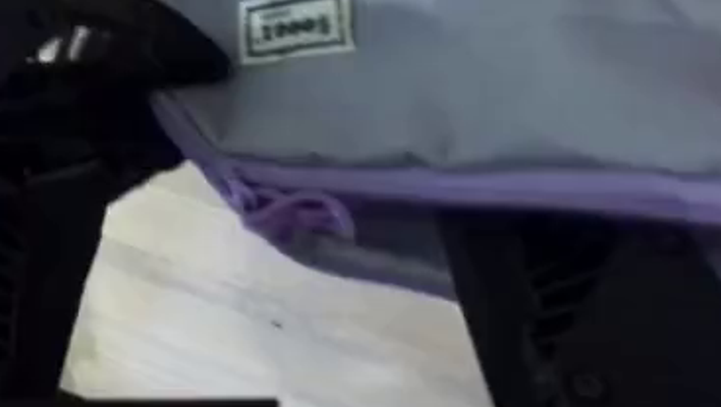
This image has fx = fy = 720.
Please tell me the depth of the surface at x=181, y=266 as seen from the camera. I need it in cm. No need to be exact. 37 cm
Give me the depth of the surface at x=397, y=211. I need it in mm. 193 mm
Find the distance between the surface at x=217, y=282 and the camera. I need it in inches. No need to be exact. 15 in
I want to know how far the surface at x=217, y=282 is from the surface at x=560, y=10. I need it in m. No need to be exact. 0.24 m
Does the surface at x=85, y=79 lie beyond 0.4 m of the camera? no
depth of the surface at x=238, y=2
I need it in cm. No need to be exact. 22 cm
